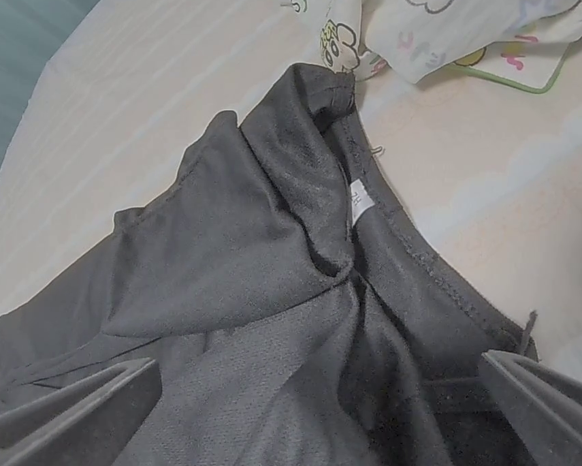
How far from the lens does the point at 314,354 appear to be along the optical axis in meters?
0.135

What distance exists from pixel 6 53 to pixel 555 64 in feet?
6.818

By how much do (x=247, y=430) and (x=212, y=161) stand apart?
0.473 feet

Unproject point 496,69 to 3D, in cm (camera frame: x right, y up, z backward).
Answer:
(9.6, 7.4, -13.8)

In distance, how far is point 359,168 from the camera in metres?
0.167

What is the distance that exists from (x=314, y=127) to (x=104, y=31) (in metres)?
0.764

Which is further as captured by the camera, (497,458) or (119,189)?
(119,189)

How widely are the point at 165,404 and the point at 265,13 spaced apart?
308 mm

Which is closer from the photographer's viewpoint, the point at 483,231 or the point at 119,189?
the point at 483,231

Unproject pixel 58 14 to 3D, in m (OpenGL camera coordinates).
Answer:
(-1.077, 0.947, -1.245)

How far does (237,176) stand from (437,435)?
152 millimetres

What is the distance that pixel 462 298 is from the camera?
0.123m

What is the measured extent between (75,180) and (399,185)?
400 millimetres

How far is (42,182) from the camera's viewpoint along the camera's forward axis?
0.492 meters

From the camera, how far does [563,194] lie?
0.114 meters

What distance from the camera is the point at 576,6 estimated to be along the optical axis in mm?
103

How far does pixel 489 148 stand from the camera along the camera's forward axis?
0.453 feet

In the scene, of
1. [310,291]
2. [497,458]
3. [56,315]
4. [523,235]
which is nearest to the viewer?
[497,458]

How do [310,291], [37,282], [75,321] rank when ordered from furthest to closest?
[37,282] → [75,321] → [310,291]

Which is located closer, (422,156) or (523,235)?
(523,235)

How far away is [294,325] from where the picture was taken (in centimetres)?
15.0

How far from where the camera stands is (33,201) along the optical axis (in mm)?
492

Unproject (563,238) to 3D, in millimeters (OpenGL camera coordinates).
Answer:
(101, -5, -111)
